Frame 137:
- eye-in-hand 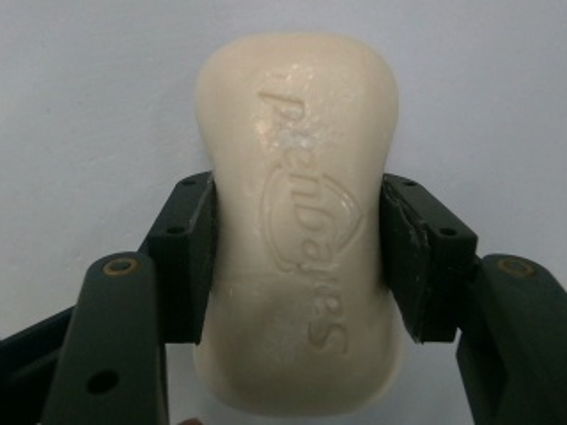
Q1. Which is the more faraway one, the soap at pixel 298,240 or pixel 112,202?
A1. pixel 112,202

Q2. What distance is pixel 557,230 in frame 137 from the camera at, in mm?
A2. 121 millimeters

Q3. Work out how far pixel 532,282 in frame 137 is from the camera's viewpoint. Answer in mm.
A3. 69 millimeters

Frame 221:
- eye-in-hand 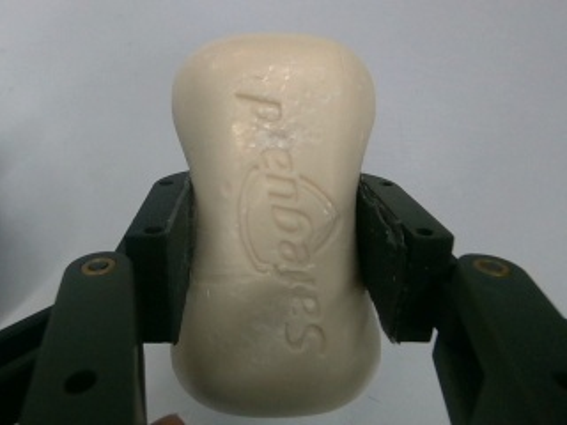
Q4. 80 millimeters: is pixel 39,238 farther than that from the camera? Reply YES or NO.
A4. YES

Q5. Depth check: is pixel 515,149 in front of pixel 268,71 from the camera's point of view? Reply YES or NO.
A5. NO

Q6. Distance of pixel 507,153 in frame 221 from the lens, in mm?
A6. 220 millimeters

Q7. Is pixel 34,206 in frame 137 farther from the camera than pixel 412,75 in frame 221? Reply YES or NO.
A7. NO

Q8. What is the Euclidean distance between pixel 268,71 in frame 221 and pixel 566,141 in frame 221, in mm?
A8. 219 millimeters

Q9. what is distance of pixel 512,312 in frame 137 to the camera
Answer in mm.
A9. 62 millimeters

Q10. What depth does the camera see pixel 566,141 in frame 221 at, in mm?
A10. 228 millimeters

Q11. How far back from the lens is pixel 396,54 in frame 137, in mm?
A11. 121 millimeters

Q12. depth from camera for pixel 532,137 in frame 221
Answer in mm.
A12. 225 millimeters

